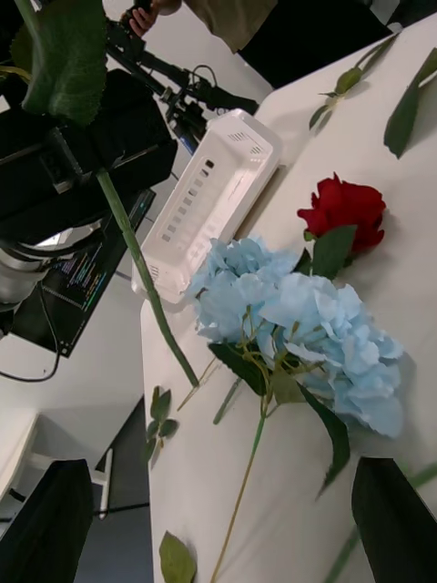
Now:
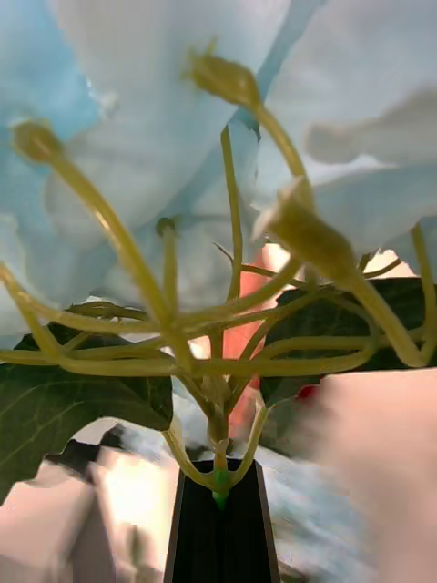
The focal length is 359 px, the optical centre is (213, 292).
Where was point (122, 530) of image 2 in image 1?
[148, 390]
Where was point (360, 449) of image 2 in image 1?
[412, 287]
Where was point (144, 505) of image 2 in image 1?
[171, 369]
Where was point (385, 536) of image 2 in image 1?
[418, 369]
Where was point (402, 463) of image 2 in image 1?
out of view
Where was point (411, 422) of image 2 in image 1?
out of view
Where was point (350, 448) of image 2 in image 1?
[399, 288]
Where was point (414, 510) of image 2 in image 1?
out of view
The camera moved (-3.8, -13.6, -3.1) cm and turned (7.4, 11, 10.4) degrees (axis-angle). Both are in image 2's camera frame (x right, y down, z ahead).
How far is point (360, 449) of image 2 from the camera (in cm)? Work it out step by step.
Match in image 1: (412, 287)
Lens distortion: small
Without the rotation = (412, 287) rotated by (-7.4, -11, -10.4) degrees = (330, 305)
Disparity in y = 305 - 449 = -144 px
Pixels from centre = 305 - 292 = 13 px
Depth = (focal length × move down - pixels from centre × move ahead) / disparity = (359 × (-13.6) - 13 × (-3.1)) / (-144) = (-4882.4 - (-40.3)) / (-144) = -4842.1 / (-144) = 33.6 cm
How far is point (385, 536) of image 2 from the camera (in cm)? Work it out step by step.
Match in image 1: (418, 369)
Lens distortion: small
Without the rotation = (418, 369) rotated by (-7.4, -11, -10.4) degrees = (353, 379)
Disparity in y = 379 - 536 = -157 px
Pixels from centre = 379 - 292 = 87 px
Depth = (focal length × move down - pixels from centre × move ahead) / disparity = (359 × (-13.6) - 87 × (-3.1)) / (-157) = (-4882.4 - (-269.7)) / (-157) = -4612.7 / (-157) = 29.4 cm
